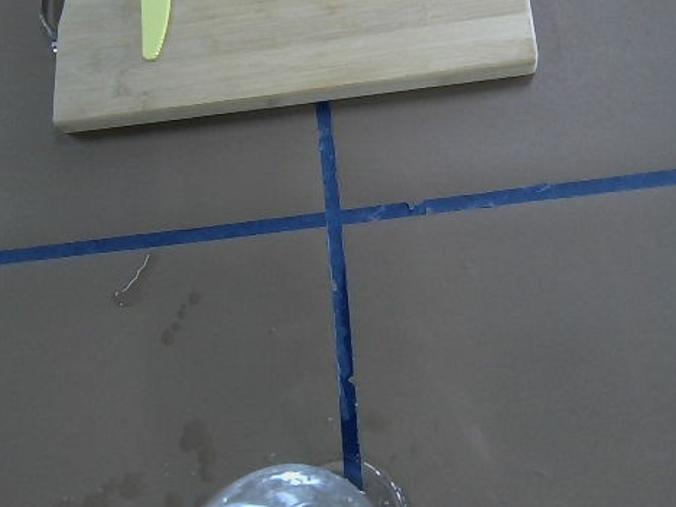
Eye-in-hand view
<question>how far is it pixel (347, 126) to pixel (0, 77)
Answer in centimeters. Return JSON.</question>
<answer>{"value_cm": 26.6}</answer>
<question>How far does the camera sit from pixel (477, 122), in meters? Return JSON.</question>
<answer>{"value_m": 0.432}</answer>
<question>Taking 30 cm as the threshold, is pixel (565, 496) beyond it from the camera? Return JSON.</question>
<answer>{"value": true}</answer>
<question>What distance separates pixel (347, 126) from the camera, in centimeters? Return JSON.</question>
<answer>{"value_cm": 44.5}</answer>
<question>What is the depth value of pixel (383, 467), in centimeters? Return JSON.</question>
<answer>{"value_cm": 39.1}</answer>
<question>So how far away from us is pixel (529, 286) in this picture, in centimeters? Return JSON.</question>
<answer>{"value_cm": 40.2}</answer>
